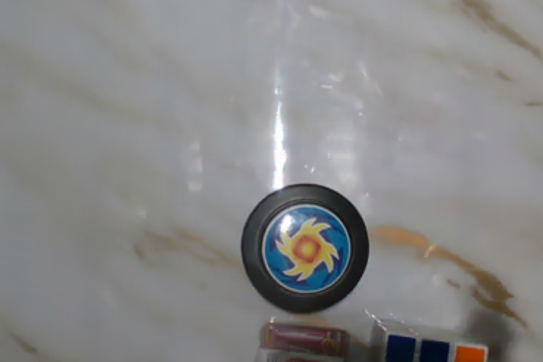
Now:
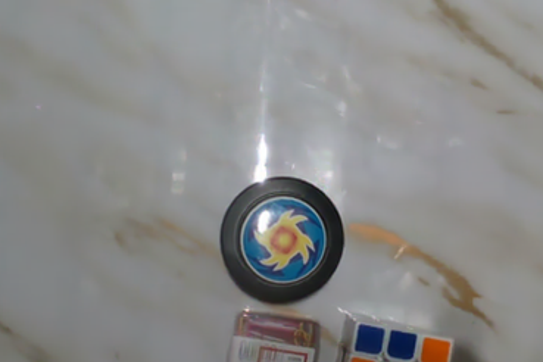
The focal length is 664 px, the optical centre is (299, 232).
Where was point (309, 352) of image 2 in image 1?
[338, 361]
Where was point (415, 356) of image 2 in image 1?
out of view
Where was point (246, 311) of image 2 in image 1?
[271, 322]
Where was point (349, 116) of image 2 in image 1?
[369, 116]
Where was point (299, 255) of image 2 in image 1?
[323, 264]
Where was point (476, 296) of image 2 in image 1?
[508, 296]
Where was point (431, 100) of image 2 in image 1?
[454, 95]
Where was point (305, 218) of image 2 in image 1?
[328, 226]
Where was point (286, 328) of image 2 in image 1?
[313, 338]
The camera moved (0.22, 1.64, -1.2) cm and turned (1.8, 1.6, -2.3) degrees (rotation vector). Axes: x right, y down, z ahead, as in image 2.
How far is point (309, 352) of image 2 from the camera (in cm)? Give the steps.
Match in image 1: (338, 361)
Lens distortion: small
Without the rotation = (338, 361) rotated by (-1.8, -1.6, 2.3) degrees = (314, 384)
Parallax in y = 384 - 352 = 32 px
Pixels from centre = 384 - 232 = 152 px
Depth = (focal length × move down - pixels from centre × move ahead) / parallax = (664 × 1.64 - 152 × (-1.2)) / 32 = (1088.96 - (-182.4)) / 32 = 1271.36 / 32 = 39.7 cm
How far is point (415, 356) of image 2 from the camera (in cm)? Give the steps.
Match in image 1: out of view, so can't triangulate
Estimated depth ≈ 36.0 cm
